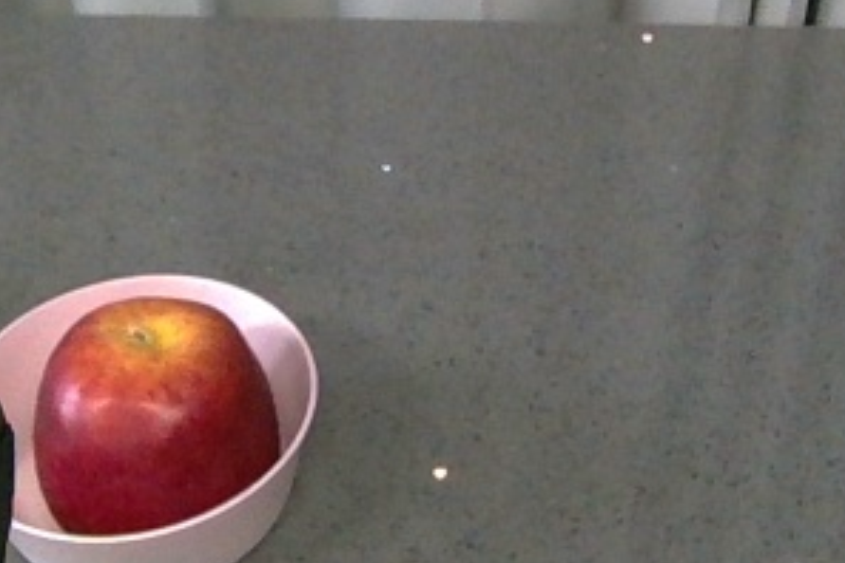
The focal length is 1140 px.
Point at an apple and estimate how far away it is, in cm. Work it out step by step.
Position in the image: (155, 422)
Edges: (34, 449), (263, 372)
Apparent size = √((263 − 34)² + (449 − 372)²) = 242 px
Real size ≈ 7.5 cm
Distance from the camera = focal length × real size ÷ apparent size = 1140 × 7.5 ÷ 242 = 35.3 cm
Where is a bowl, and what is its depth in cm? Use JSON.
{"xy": [180, 555], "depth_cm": 35.3}
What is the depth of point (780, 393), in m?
0.44
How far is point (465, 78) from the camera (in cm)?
67.8
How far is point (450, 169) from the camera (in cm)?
58.5
